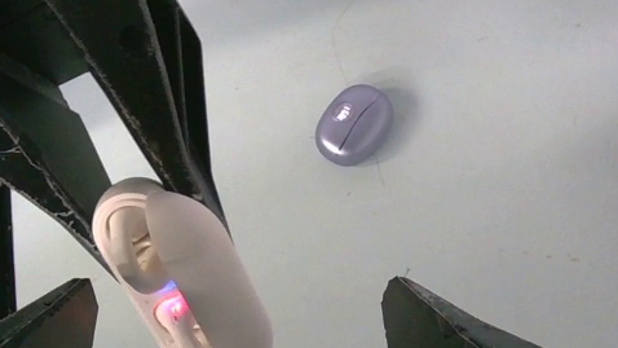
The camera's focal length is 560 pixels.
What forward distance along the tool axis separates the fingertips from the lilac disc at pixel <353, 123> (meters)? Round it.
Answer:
0.23
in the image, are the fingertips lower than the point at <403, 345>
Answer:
no
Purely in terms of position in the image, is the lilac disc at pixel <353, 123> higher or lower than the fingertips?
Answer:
higher
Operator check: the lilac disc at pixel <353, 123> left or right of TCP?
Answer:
right
